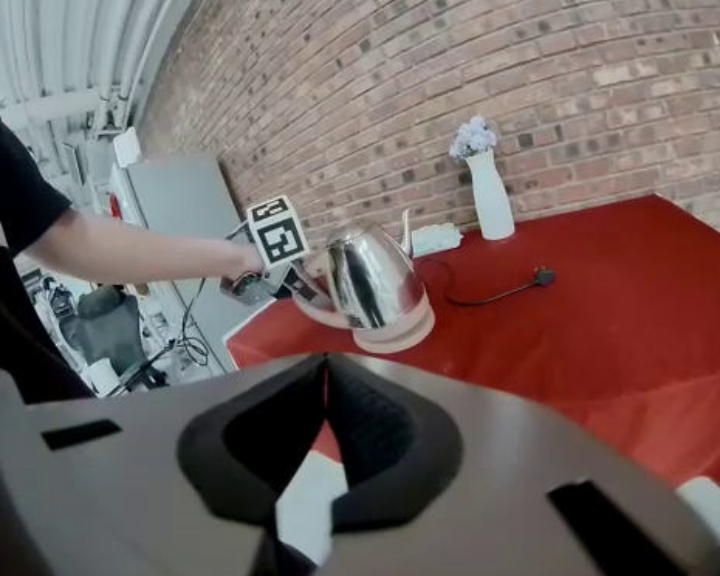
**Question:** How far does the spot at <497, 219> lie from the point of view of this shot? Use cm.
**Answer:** about 59.1cm

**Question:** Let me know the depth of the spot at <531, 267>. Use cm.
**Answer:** about 45.2cm

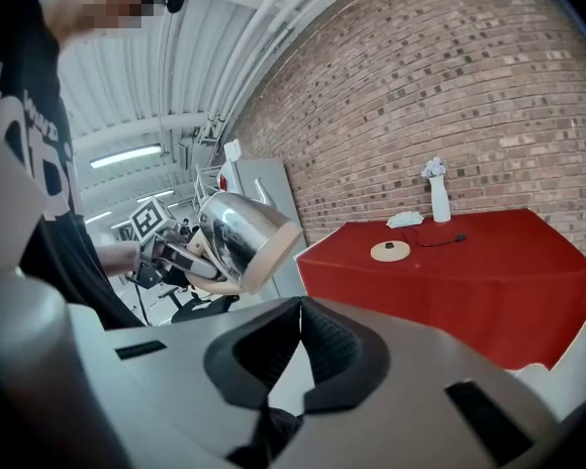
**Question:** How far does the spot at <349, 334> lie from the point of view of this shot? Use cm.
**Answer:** about 6.6cm

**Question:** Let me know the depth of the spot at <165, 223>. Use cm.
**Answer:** about 21.9cm

